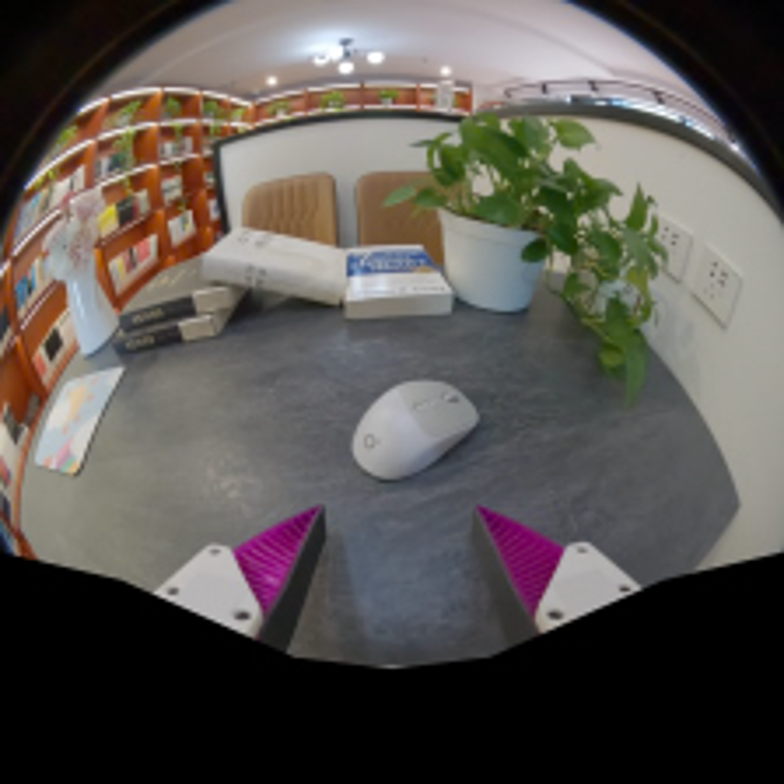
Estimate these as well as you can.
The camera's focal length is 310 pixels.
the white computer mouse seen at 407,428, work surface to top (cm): 4
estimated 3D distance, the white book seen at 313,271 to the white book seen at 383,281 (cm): 10
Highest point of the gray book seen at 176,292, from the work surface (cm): 7
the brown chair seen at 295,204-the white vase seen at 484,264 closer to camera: white vase
